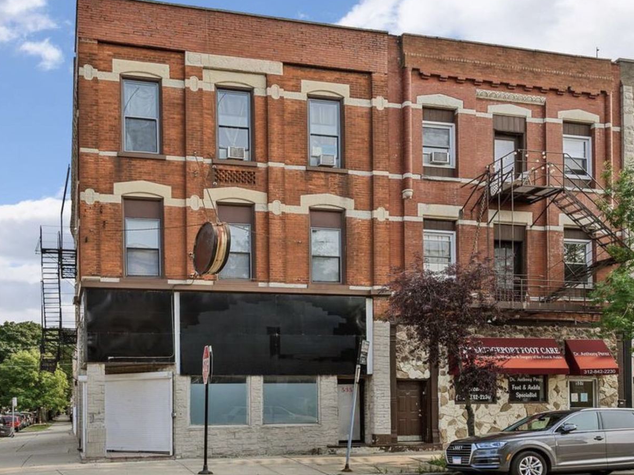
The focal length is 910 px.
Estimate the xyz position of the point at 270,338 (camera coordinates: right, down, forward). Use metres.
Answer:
(-1.22, 2.62, 23.66)

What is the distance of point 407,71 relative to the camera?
84.9ft

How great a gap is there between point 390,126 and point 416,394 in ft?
24.9

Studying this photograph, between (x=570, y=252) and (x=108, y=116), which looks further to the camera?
(x=570, y=252)

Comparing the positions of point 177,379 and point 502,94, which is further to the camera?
point 502,94

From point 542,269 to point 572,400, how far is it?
3.92m

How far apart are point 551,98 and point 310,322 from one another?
1018 centimetres

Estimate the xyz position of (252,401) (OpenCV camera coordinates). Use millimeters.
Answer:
(-1660, 4218, 23419)

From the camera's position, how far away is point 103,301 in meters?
22.2

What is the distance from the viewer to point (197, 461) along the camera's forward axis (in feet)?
72.2

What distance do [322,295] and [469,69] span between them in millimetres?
8065

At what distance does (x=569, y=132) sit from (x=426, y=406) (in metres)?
9.48

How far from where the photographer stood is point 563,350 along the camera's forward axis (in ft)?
85.8

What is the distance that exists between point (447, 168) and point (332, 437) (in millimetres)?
8315

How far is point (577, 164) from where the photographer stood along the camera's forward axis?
90.3 ft

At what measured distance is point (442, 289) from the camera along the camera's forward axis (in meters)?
20.0

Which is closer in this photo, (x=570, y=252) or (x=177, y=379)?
(x=177, y=379)

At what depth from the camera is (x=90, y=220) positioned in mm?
22384

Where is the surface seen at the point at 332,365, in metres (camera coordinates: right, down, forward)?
(0.40, 3.42, 24.28)

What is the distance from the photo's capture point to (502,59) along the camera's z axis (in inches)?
1060

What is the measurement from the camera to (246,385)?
23.5 m
